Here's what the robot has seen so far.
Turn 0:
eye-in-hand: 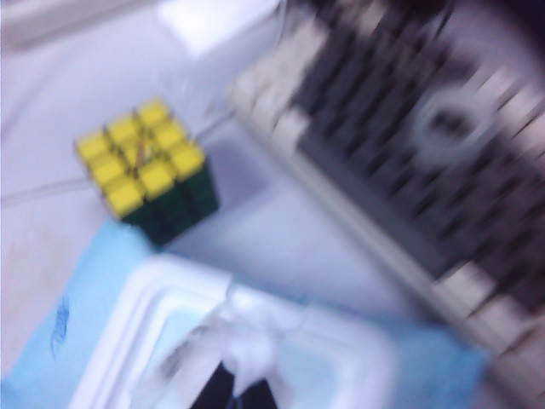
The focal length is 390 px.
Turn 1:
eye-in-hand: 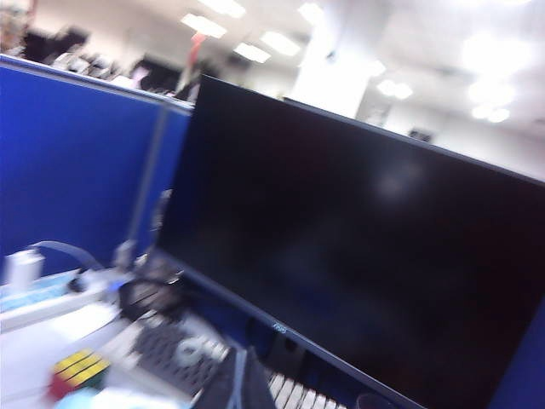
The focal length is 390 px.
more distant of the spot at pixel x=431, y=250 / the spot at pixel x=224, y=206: the spot at pixel x=224, y=206
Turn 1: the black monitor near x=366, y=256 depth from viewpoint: 58.1 cm
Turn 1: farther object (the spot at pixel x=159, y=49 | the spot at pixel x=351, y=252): the spot at pixel x=159, y=49
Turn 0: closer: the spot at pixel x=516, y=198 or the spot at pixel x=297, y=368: the spot at pixel x=297, y=368
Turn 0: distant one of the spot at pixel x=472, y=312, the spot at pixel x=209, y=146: the spot at pixel x=209, y=146
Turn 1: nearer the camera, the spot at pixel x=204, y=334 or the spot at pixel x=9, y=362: the spot at pixel x=9, y=362
